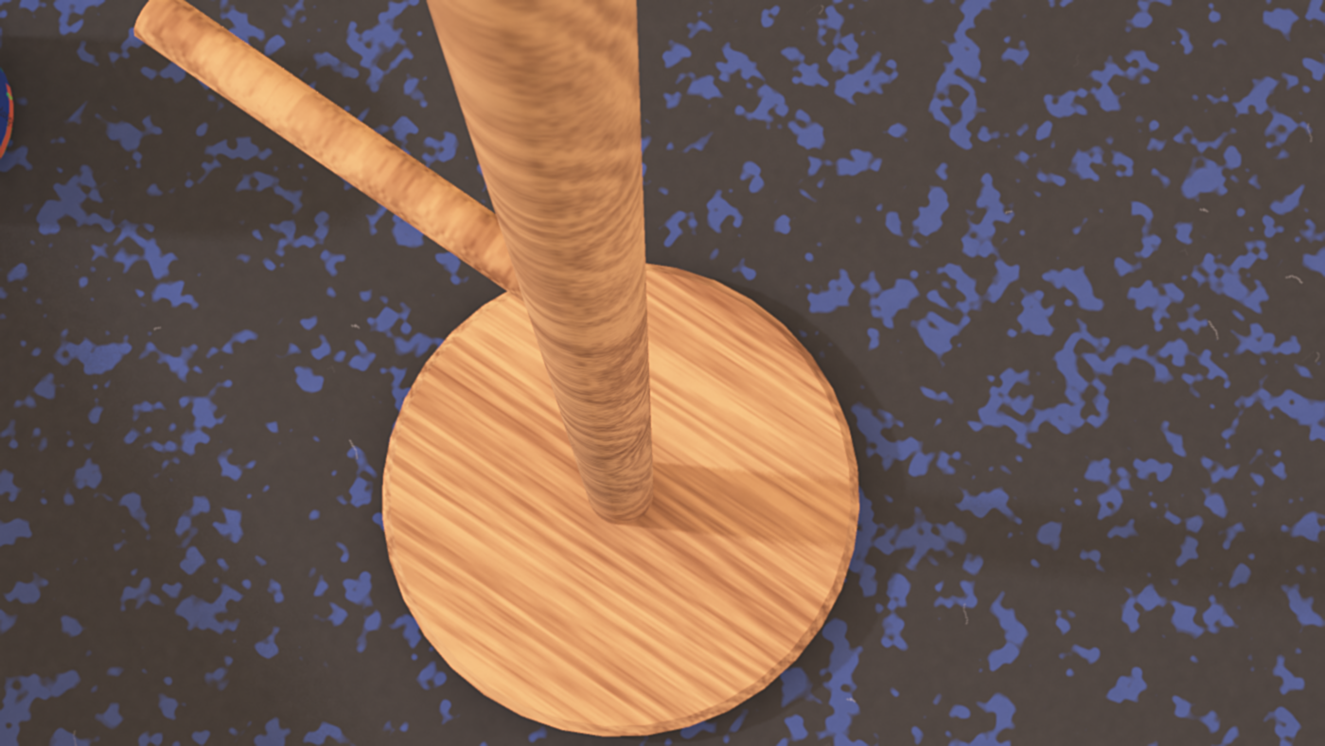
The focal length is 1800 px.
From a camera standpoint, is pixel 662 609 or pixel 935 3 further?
pixel 935 3

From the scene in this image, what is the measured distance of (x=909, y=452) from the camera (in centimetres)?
56.5

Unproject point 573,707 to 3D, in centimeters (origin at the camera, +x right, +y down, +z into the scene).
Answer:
(-2.7, 10.0, 53.6)

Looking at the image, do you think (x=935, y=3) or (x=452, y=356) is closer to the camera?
(x=452, y=356)

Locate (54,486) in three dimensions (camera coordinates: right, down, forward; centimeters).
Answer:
(-19.0, 3.5, 56.3)

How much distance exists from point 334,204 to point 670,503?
0.483ft

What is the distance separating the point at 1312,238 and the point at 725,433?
0.201 meters

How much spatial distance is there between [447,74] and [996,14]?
0.597ft

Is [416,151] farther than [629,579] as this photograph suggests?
Yes

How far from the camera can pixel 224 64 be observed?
1.001ft

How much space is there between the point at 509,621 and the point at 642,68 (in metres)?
0.185

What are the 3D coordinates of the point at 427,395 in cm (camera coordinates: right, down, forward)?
(-7.3, 0.7, 55.5)

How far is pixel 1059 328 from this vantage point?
57.3cm

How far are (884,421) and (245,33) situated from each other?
0.244 m

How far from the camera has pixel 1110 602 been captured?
1.825 ft

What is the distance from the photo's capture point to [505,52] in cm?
16.5

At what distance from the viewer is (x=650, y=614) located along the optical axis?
542 millimetres

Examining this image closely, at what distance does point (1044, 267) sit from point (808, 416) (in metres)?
0.094

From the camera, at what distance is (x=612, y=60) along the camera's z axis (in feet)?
0.579

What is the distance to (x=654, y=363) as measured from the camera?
55.7 cm

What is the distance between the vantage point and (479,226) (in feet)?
1.006
